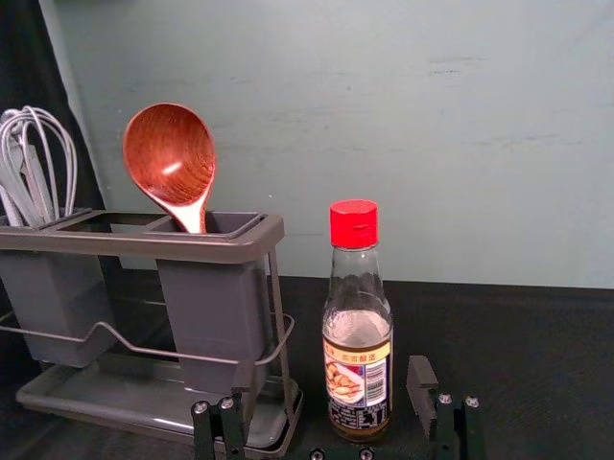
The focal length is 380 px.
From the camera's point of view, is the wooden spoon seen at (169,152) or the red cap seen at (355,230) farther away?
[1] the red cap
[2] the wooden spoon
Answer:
2
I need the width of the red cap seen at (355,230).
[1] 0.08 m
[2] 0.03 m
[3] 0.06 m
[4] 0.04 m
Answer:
2
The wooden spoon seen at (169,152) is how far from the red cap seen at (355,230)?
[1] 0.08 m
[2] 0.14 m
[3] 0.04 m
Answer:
2
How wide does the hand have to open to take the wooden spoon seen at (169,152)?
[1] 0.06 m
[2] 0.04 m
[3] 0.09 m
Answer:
1
